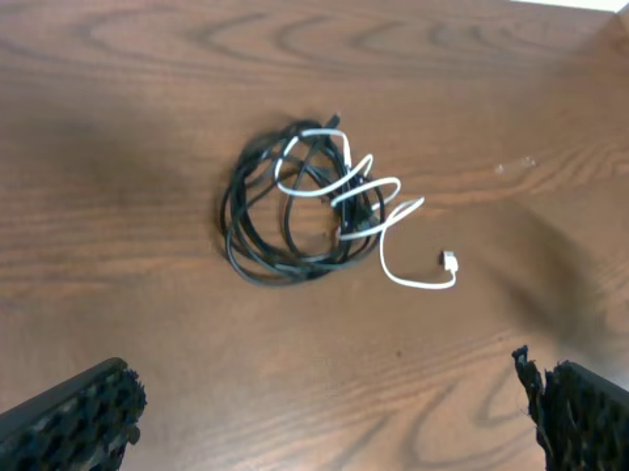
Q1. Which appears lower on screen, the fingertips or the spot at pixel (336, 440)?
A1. the spot at pixel (336, 440)

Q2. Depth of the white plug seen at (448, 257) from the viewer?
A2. 48.0cm

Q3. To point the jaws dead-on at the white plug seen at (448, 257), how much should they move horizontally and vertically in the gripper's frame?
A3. 11.6cm to the right and 16.0cm down

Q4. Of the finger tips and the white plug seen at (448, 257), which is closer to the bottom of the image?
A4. the finger tips

